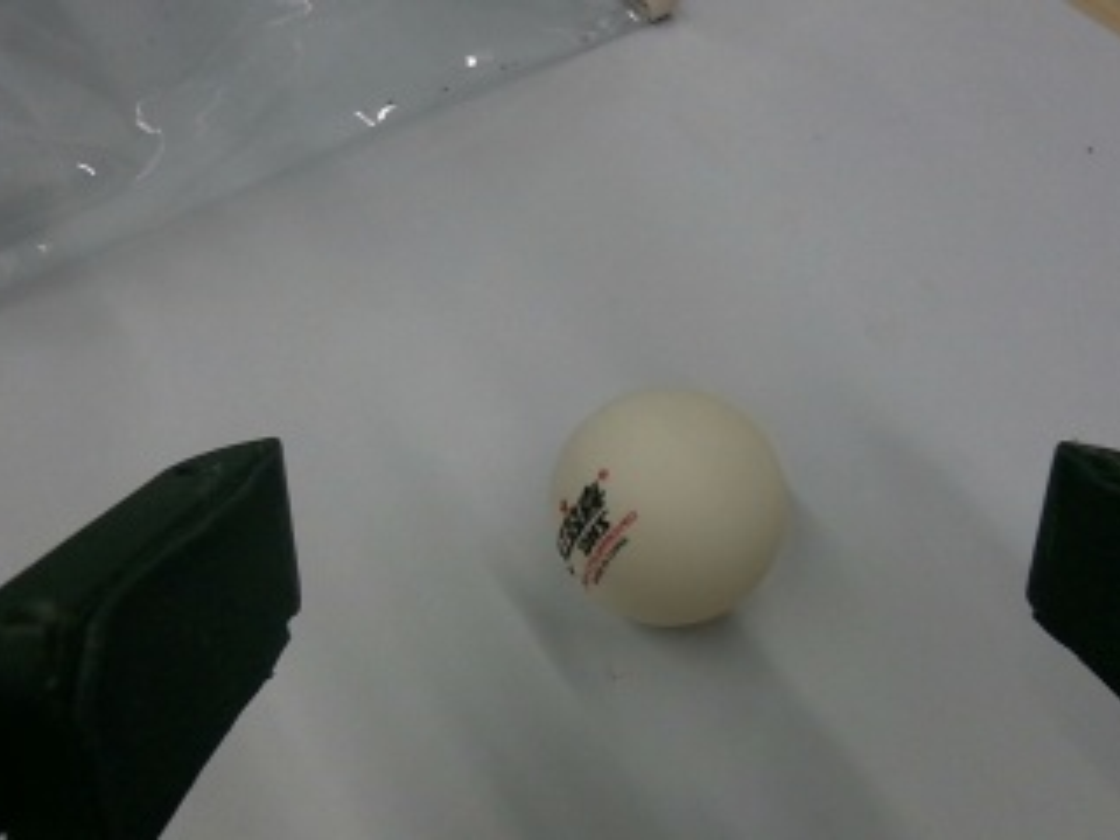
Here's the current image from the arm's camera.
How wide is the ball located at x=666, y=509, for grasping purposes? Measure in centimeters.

3.7 centimeters

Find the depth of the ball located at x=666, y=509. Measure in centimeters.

11.1 centimeters

